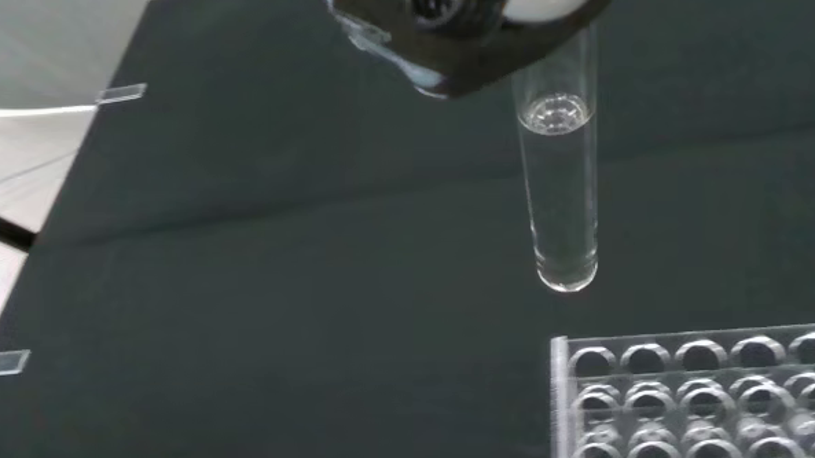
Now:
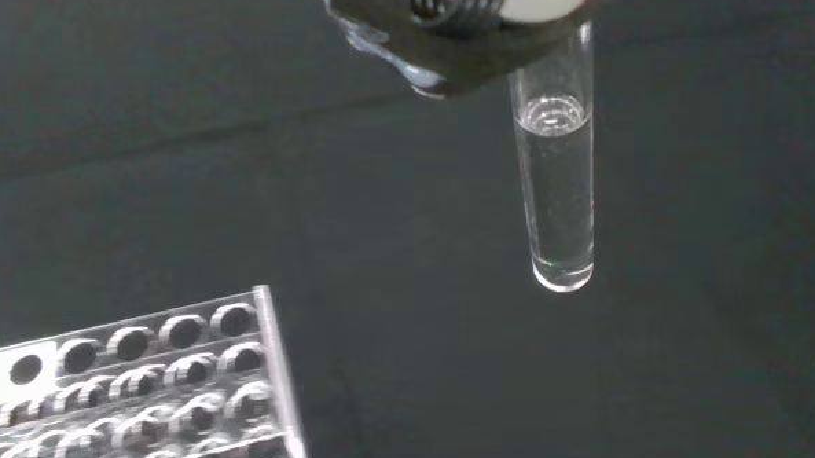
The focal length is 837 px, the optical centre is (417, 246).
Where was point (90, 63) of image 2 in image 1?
[789, 46]
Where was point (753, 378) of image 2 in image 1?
out of view
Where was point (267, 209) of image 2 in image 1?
out of view
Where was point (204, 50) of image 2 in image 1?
out of view
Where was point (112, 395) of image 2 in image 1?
out of view
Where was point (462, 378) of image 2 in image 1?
out of view
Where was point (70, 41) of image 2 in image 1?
[762, 23]
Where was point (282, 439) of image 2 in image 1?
out of view
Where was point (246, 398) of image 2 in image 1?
out of view
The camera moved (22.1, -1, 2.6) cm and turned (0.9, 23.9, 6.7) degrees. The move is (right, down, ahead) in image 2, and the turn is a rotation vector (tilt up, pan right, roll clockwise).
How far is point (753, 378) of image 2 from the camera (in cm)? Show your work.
Match in image 1: out of view, so can't triangulate
Depth by eye ≈ 46.3 cm
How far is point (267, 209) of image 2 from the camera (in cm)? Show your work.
Match in image 1: out of view, so can't triangulate
Depth by eye ≈ 53.6 cm
